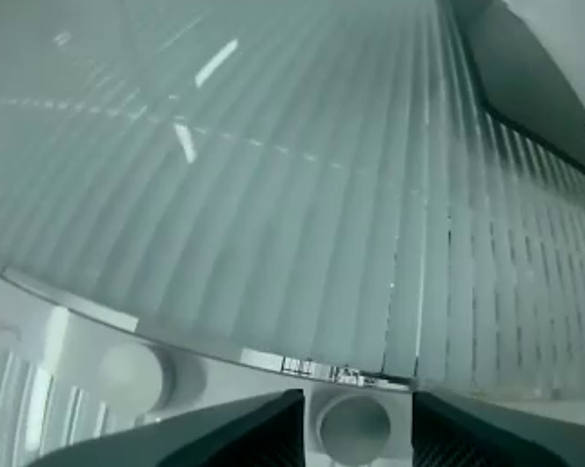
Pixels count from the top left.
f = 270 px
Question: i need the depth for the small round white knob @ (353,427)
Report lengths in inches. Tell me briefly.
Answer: It's about 3.5 inches away.

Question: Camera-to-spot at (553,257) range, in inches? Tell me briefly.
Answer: Its depth is about 6.8 inches.

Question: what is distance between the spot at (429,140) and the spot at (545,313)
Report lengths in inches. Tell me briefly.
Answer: Roughly 7.1 inches.

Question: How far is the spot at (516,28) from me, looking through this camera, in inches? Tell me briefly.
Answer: The depth is 14.9 inches.

